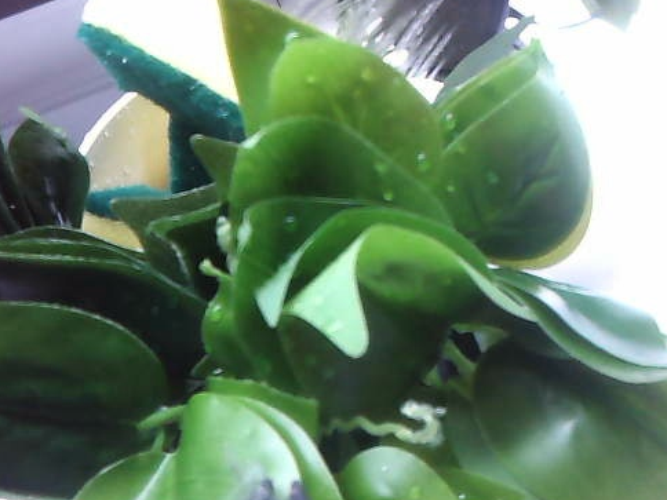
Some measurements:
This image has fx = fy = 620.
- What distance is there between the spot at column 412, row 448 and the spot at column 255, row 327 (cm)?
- From the spot at column 412, row 448 to the spot at column 255, row 327 it is 4.3cm.
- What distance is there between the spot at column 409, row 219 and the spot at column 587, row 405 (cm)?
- From the spot at column 409, row 219 to the spot at column 587, row 405 it is 6.1cm.
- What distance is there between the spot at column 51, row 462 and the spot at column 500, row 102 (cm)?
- From the spot at column 51, row 462 to the spot at column 500, row 102 it is 12.0cm.
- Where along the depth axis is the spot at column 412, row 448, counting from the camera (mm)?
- The distance from the camera to the spot at column 412, row 448 is 128mm.
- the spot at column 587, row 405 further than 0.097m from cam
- Yes
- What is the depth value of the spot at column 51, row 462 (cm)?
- The camera is separated from the spot at column 51, row 462 by 12.9cm.
